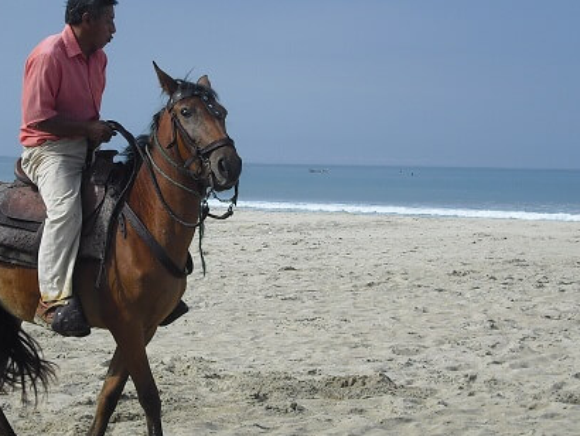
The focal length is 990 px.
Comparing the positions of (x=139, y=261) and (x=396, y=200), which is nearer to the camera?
(x=139, y=261)

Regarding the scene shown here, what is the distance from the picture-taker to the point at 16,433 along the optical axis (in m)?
6.12

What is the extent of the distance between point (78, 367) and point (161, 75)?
380cm

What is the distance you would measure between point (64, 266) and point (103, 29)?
4.26 feet

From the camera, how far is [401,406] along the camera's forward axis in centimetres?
693

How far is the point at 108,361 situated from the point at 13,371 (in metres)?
2.48

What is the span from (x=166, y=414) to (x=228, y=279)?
6657mm

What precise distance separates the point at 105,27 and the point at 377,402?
11.0ft

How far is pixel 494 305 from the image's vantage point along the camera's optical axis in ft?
36.9

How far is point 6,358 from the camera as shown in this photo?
5817 millimetres

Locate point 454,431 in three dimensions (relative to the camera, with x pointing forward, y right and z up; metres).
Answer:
(6.42, 1.06, -1.37)

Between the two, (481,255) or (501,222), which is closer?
(481,255)

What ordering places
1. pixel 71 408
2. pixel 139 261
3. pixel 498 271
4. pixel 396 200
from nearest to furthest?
pixel 139 261 < pixel 71 408 < pixel 498 271 < pixel 396 200

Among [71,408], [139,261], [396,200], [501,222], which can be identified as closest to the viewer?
[139,261]

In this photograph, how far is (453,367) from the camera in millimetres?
8234

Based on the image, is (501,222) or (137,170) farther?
(501,222)

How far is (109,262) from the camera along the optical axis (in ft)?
17.1

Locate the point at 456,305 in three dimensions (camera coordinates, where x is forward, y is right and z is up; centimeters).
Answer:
(1123, 187, -98)

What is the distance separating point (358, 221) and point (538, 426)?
18.4m

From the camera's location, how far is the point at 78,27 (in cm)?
525

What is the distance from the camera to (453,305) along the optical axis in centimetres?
1123

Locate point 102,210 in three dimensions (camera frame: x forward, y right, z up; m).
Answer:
(5.32, -1.02, 0.04)

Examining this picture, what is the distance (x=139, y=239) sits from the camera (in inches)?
203
